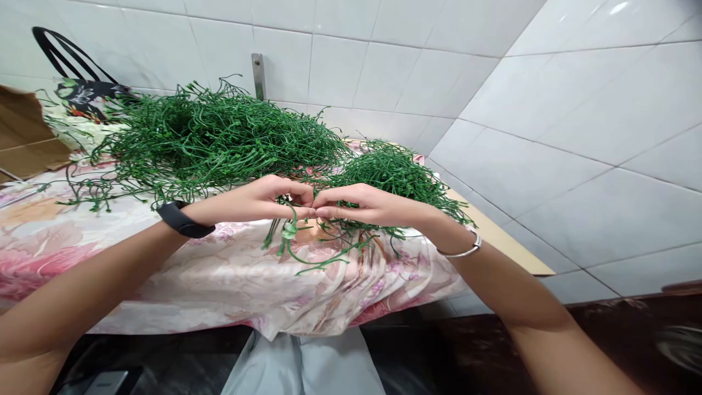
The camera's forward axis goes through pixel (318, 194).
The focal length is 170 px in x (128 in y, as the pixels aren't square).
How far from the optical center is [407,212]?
168mm

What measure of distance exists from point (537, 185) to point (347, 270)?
0.54 m

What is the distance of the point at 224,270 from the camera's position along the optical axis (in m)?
0.20

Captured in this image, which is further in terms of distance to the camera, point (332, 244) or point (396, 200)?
point (332, 244)

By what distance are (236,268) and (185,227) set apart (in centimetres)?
8.9

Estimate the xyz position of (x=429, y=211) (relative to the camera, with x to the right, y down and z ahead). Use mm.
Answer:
(112, 23, 174)

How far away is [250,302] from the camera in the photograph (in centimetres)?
24.5

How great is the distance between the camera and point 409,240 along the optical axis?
24.8 cm

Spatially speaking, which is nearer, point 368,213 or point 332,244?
point 368,213

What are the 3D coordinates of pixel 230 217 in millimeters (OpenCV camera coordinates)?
(-83, 29, 162)

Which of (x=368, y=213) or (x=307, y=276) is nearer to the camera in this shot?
(x=368, y=213)

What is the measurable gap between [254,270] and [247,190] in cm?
12.5

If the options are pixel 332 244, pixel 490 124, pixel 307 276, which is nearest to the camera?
pixel 307 276

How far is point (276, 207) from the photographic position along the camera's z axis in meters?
0.16

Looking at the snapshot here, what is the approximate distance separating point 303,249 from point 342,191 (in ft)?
0.38

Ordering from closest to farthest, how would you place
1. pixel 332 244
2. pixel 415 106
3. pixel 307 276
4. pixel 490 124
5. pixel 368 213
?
pixel 368 213 < pixel 307 276 < pixel 332 244 < pixel 490 124 < pixel 415 106

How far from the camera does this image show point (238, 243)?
222 mm

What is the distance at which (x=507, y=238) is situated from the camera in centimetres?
28.6

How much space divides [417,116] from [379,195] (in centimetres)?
65.9

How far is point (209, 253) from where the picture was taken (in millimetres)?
209

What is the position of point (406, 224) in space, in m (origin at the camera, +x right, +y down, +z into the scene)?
(0.086, 0.038, 0.171)

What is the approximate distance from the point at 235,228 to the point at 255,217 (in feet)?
0.36

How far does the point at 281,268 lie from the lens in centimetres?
20.1
